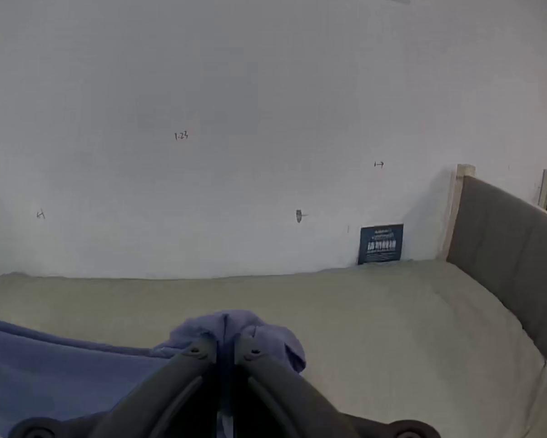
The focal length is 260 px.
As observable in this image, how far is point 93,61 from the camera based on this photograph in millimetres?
565

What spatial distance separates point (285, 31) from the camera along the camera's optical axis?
0.615 meters

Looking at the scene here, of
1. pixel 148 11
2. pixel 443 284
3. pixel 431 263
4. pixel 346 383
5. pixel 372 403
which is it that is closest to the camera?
pixel 372 403

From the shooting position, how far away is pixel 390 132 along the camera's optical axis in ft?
2.480

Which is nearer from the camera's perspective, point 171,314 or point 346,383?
point 346,383

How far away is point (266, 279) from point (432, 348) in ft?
1.776

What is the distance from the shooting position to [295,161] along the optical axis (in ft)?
2.499

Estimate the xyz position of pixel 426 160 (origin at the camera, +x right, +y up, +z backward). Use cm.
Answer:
(54.1, 19.9, -80.1)

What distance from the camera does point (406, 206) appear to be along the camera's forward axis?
0.856 m

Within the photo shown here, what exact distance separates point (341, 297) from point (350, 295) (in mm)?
28

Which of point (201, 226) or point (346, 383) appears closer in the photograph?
point (346, 383)

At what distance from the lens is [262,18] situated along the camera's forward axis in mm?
593

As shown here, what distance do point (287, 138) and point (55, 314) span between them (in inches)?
36.57

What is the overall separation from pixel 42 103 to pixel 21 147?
200 millimetres

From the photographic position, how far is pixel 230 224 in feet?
2.671

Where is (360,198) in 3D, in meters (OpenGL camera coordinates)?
(0.290, 0.067, -0.829)

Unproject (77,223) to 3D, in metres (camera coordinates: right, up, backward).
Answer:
(-0.706, -0.015, -0.754)

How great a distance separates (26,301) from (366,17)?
152.5 cm

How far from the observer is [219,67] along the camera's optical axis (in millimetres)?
636

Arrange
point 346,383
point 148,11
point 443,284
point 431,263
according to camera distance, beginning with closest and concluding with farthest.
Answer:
point 346,383 < point 148,11 < point 443,284 < point 431,263

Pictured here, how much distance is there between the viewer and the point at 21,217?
0.714 metres

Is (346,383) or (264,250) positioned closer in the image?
(346,383)

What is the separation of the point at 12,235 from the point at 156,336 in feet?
2.943
